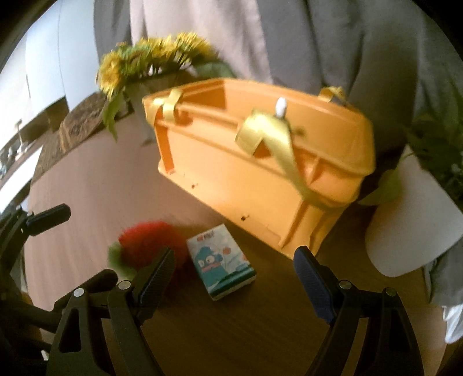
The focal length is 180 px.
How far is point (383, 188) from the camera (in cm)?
12.7
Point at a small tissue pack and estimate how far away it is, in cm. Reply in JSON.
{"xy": [221, 266], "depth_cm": 16.8}
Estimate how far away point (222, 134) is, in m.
0.159
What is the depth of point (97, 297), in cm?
6.0
